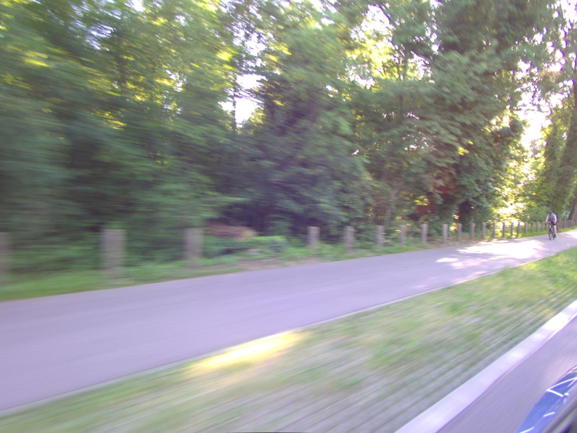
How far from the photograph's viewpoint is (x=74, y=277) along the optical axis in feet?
19.2

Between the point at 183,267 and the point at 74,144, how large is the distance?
484 centimetres

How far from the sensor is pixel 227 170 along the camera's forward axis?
588 inches

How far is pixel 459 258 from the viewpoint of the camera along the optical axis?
11149mm

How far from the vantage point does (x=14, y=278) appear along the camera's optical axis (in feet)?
18.6

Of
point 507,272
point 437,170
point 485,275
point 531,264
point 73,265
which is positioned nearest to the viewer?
point 73,265

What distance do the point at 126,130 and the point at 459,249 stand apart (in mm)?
11996

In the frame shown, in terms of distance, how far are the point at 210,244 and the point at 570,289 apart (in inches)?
306

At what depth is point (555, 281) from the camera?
8.24 meters

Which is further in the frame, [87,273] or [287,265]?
[287,265]

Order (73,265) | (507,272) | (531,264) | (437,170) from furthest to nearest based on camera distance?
(437,170) > (531,264) > (507,272) > (73,265)

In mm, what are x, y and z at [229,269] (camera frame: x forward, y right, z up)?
(7757, -1295, -1102)

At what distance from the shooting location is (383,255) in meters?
11.1

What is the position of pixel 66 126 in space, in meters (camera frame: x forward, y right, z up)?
(7.18, -4.60, 1.79)

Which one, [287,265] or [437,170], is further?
[437,170]

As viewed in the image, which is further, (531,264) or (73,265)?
(531,264)

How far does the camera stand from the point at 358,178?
42.8ft

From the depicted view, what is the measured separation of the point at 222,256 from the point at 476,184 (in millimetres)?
16532

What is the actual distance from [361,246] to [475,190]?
11.2 metres

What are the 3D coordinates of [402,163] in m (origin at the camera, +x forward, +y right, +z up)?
(15.23, 4.75, 2.14)

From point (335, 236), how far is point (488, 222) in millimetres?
12909

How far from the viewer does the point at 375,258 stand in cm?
1056

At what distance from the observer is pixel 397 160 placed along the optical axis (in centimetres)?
1741
